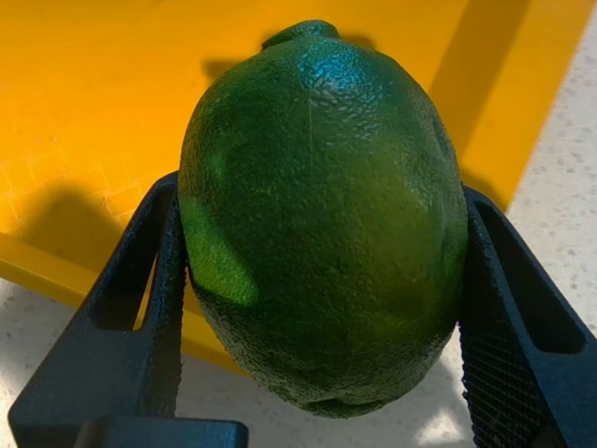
Operator: how far away is the spot at (291, 112) from the camera in this shot
A rough figure will do. Say it as you would aloud.
Robot: eight centimetres
Operator: Who's farther from the camera here, the spot at (42, 273) or the spot at (472, 267)?
Robot: the spot at (42, 273)
Operator: How far into the scene is the spot at (345, 323), counting from the camera? A rough figure will do. Say it as you would aloud.
Robot: eight centimetres
Operator: The spot at (345, 323) and the spot at (472, 267): distance? A rough figure will do. Say it as you would aloud.
Robot: three centimetres
Operator: Check if the spot at (290, 264) is closer to camera than the spot at (216, 50).
Robot: yes
Operator: how far the spot at (491, 99) from the spot at (216, 50)
A rough figure will do. Say it as you would aloud.
Robot: ten centimetres
